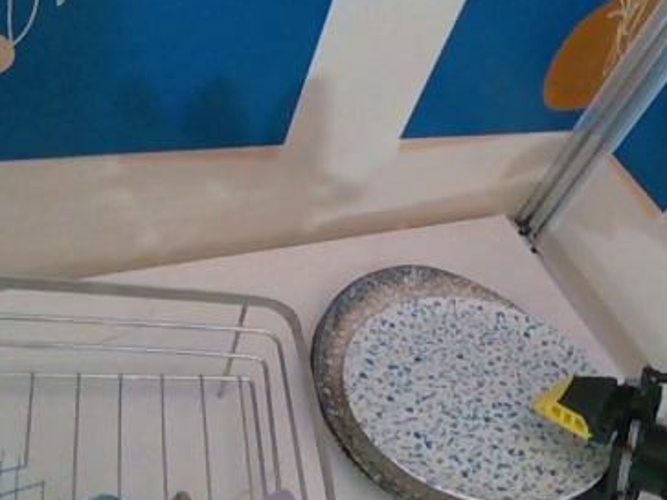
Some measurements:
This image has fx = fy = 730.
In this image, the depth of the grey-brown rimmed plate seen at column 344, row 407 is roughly 59 cm.
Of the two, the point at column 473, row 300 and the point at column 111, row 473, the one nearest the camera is the point at column 111, row 473.
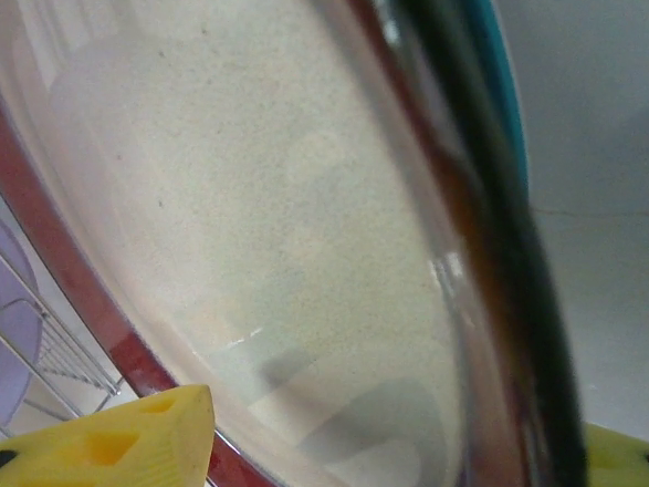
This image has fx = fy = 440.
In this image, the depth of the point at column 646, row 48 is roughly 6 cm.
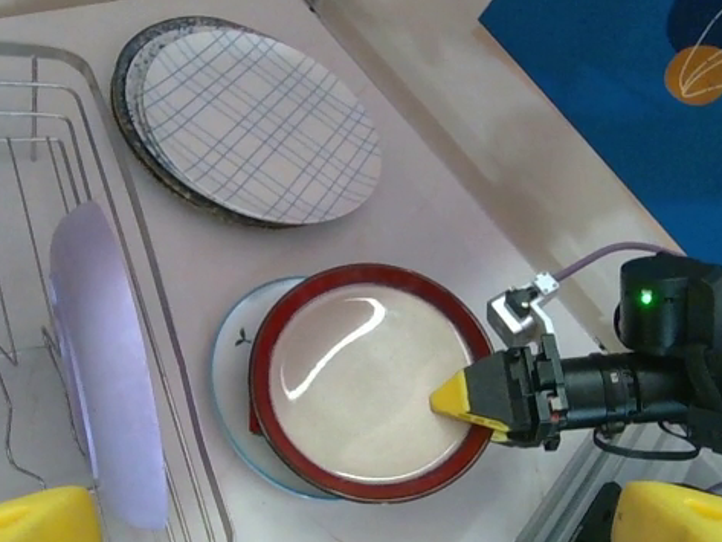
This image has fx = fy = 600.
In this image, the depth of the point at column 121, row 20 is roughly 65 cm.
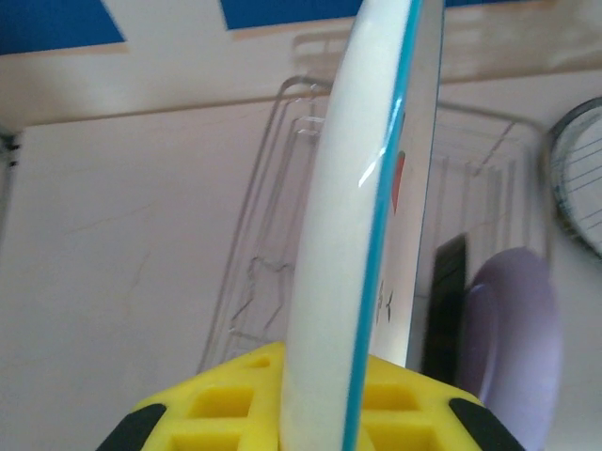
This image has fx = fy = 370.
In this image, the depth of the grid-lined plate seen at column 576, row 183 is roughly 47 cm.
